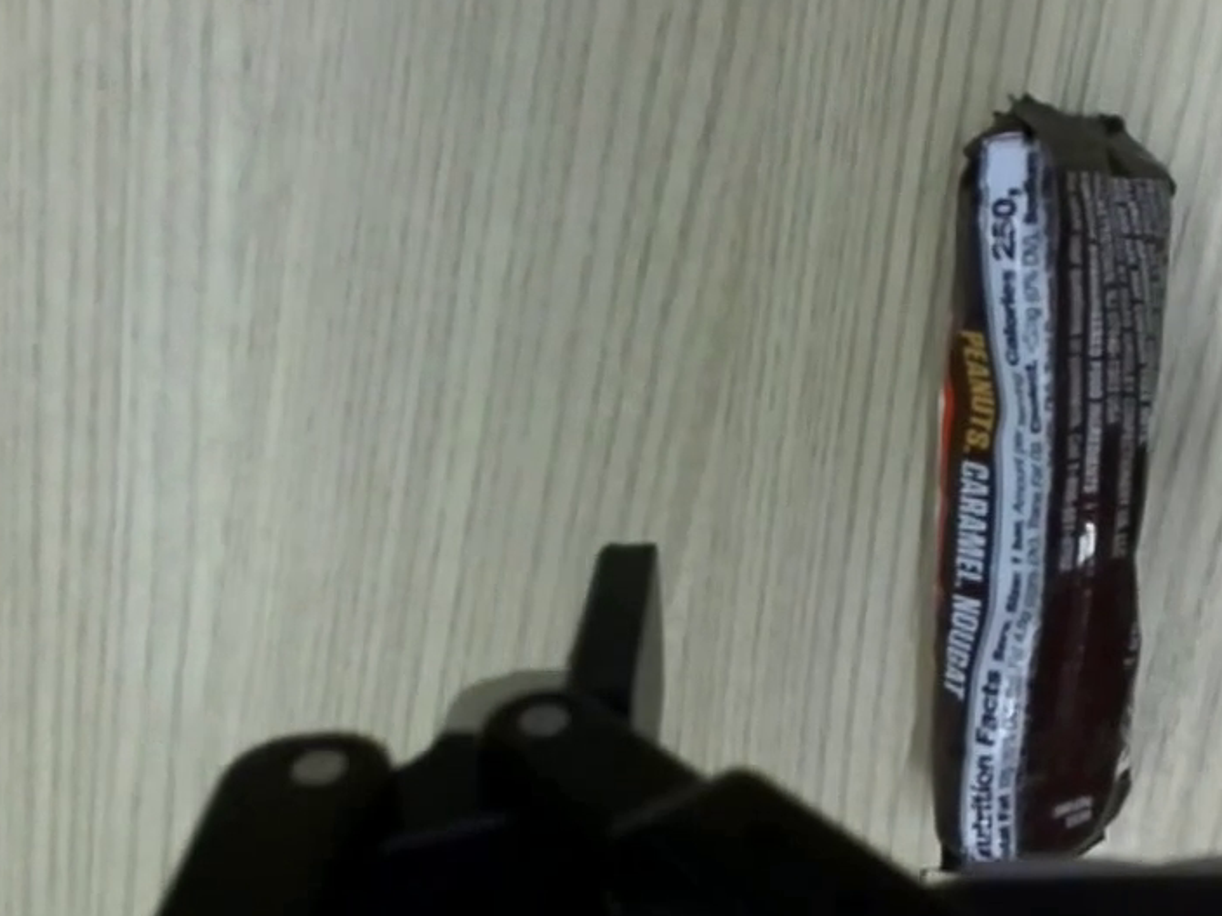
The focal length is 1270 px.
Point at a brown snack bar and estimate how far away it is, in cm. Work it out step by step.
Location: (1066, 186)
Edge pixels: (941, 480), (1144, 495)
Span in the image = √((1144 − 941)² + (495 − 480)²) = 204 px
Real span ≈ 3.0 cm
Distance = focal length × real span ÷ span in the image = 1270 × 3.0 ÷ 204 = 18.7 cm
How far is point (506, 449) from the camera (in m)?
0.227
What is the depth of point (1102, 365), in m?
0.182
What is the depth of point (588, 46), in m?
0.211
